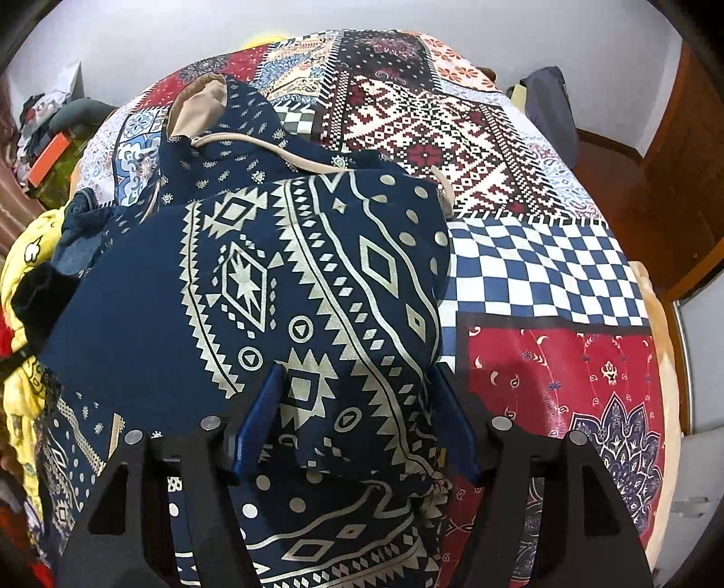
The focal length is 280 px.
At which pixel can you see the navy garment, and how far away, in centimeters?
(217, 289), 12.6 centimeters

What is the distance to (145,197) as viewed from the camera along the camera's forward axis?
24.9 centimetres

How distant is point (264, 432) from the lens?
0.085 metres

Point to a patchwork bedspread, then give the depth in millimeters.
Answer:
(520, 253), 147 millimeters

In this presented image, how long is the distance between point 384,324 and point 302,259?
0.046 m

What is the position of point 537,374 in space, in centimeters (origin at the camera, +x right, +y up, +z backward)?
(8.9, -3.6, -11.0)

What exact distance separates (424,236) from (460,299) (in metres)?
0.036

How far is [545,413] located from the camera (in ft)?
0.329

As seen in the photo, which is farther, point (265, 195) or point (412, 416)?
point (265, 195)

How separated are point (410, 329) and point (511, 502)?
0.076 metres

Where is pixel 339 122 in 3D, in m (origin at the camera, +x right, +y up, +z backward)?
(-0.014, 0.177, -0.239)

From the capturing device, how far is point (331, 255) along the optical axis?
12.1 cm

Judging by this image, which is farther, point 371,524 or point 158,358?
point 158,358

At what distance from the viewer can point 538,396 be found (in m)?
0.105

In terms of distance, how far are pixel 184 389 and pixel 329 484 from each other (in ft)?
0.272

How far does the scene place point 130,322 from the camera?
0.123 metres

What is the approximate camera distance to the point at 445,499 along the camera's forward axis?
96mm

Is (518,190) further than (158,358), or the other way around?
(518,190)

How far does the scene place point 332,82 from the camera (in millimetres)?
240
